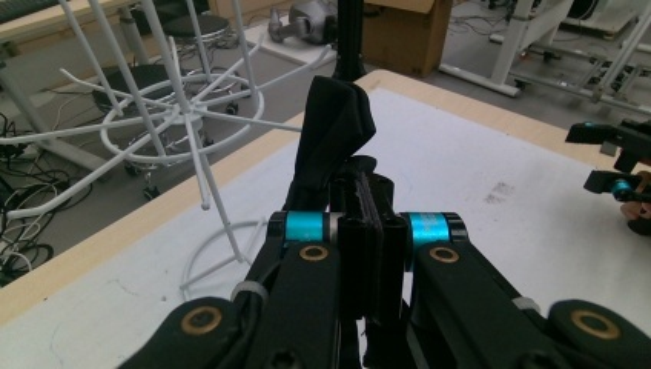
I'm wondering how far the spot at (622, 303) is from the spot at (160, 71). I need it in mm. 1417 millimetres.
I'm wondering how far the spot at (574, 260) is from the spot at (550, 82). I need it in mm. 1885 millimetres.
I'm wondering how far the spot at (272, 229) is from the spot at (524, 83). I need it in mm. 2275 millimetres.
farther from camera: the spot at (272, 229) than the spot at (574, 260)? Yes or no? No.
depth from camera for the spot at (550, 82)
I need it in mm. 1835 millimetres.
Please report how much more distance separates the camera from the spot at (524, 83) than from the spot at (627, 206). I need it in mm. 1548 millimetres.
